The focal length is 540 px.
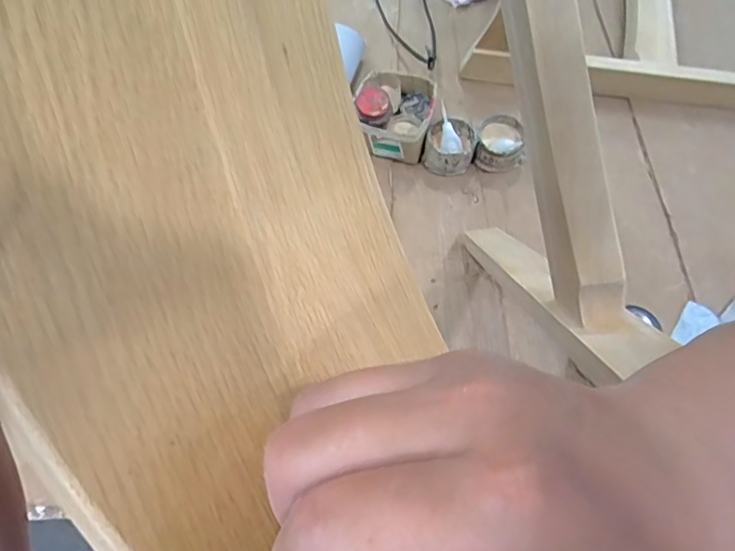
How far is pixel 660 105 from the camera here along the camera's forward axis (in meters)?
0.932

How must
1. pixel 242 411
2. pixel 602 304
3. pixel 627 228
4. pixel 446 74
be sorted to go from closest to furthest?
pixel 242 411
pixel 602 304
pixel 627 228
pixel 446 74

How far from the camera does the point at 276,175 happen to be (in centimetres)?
18.6

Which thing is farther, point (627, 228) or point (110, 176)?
point (627, 228)

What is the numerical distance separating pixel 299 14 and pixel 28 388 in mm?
159

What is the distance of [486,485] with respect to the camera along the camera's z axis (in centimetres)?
10.8

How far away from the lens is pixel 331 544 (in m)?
0.109

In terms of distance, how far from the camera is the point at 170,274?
0.482 ft

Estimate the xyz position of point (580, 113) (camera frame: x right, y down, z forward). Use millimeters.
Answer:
(154, -117, 386)

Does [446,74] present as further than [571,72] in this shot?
Yes

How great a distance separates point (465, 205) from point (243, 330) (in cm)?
75.6

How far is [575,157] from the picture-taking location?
0.394 metres

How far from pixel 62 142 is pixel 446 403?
108 mm

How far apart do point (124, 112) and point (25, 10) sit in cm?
2.9

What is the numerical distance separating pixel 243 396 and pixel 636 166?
0.934 meters

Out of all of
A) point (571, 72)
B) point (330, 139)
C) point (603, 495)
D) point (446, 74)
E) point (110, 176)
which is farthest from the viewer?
point (446, 74)

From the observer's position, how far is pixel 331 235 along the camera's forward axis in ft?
0.678

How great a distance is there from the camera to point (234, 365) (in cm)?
15.8

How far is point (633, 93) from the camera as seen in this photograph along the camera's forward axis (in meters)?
0.943

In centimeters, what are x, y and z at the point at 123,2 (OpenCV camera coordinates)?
(-6.4, -7.2, 14.2)

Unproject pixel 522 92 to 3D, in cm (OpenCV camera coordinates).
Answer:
(12.4, -14.6, 42.6)

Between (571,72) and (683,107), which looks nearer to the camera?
(571,72)

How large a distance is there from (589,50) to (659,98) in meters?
0.230
